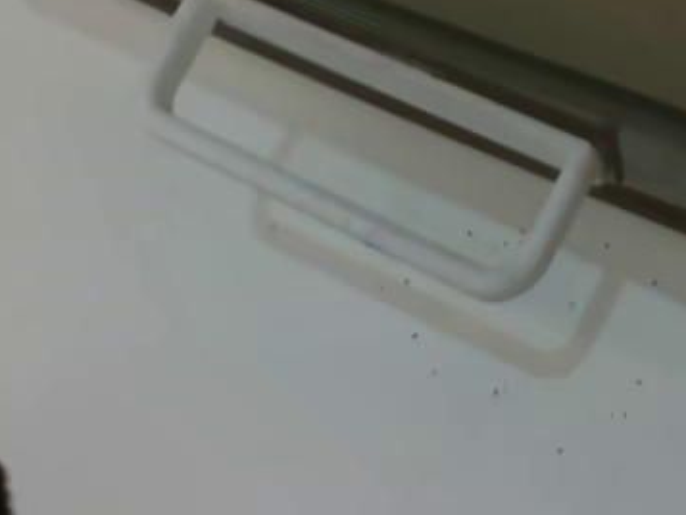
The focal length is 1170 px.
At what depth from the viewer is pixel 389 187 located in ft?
1.03

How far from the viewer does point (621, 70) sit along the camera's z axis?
0.30 metres

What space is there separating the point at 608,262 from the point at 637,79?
1.94 inches

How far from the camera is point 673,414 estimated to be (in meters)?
0.27

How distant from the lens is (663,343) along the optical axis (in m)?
0.28

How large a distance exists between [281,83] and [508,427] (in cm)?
11.6

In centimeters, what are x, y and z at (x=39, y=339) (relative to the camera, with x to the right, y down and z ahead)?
(-8.7, 2.3, 34.3)

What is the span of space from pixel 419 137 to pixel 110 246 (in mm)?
96

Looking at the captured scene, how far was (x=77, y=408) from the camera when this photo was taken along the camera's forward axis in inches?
13.14

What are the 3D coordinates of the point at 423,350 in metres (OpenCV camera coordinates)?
(0.021, 0.024, 0.299)

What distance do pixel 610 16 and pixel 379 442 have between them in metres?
0.13

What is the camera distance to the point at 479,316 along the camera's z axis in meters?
0.29

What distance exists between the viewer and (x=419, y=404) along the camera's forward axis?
0.30m

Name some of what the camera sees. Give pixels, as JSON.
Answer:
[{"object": "handle", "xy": [337, 210]}]

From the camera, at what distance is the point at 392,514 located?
11.57 inches
